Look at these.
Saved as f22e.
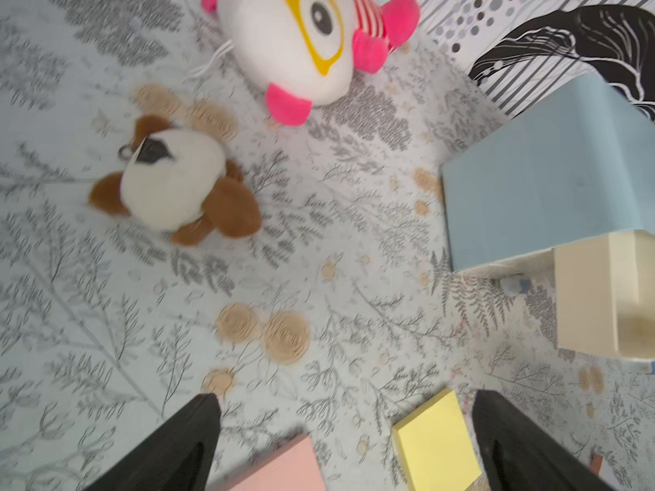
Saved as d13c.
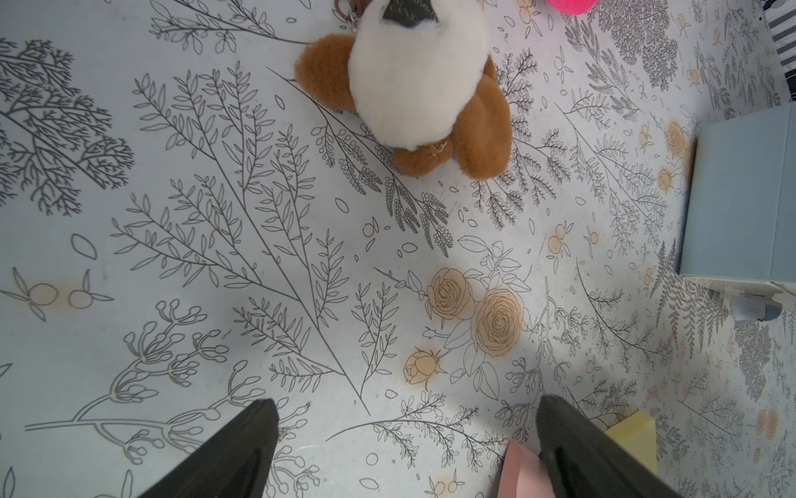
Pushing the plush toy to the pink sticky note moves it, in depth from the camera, farther
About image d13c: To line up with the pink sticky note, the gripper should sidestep right.
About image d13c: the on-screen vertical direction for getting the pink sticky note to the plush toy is up
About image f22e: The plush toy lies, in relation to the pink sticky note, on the left side of it in the image.
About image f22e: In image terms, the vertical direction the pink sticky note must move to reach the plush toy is up.
